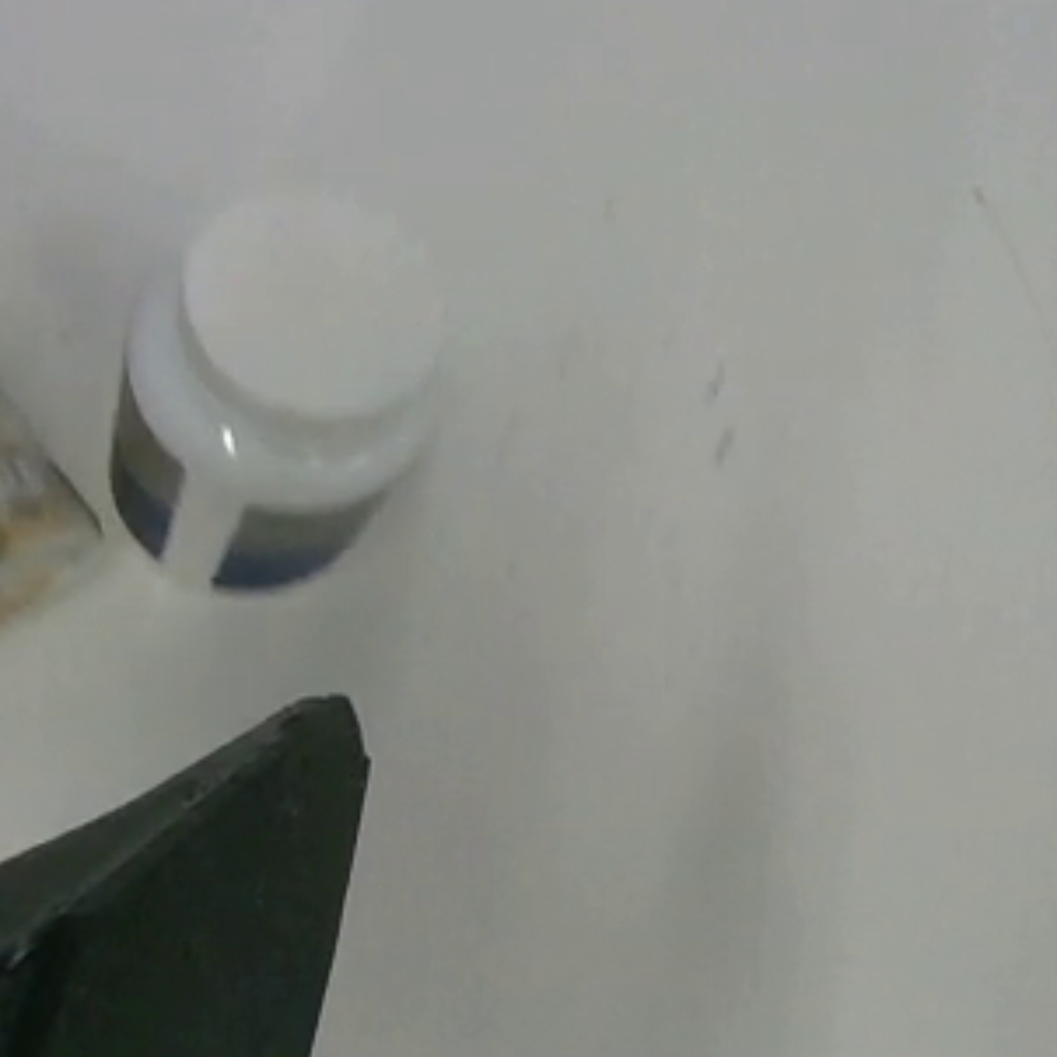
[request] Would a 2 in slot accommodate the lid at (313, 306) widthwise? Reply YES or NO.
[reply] YES.
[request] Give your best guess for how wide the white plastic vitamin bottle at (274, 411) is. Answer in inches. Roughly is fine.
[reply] 2
